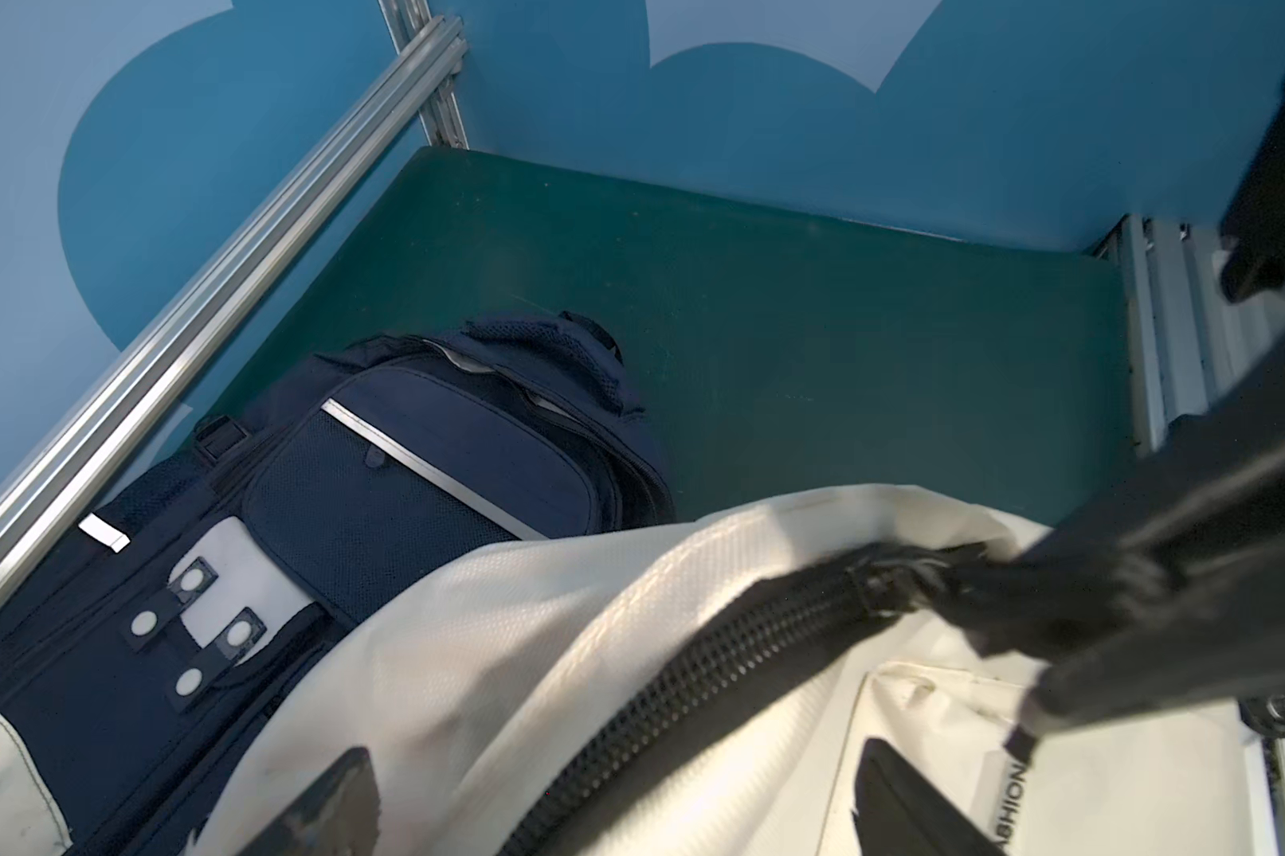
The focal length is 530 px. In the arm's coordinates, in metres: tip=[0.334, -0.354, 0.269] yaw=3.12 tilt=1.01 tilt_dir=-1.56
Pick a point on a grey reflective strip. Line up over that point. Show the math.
Grey reflective strip: pixel (336, 409)
Going straight down, the gripper lands at: (646, 755)
Error right in the picture ≈ -0.209 m
Error up in the picture ≈ 0.198 m
Picture right, in the arm's axes = (cos(yaw), sin(yaw)) = (cos(3.12), sin(3.12)) = (-1.000, 0.022)
Picture up, in the arm's axes = (-sin(yaw), cos(yaw)) = (-0.022, -1.000)
Move = error right × picture right + error up × picture up = -0.209 × (-1.000, 0.022) + 0.198 × (-0.022, -1.000) = (0.205, -0.203) m
Goal = tip + move = (0.334, -0.354) + (0.205, -0.203) = (0.539, -0.557) m
Length of the move = √(0.205² + (-0.203)²) = 0.289 m
Lined up before the move (within 0.02 m)? 0.289 ≥ 0.02, so no
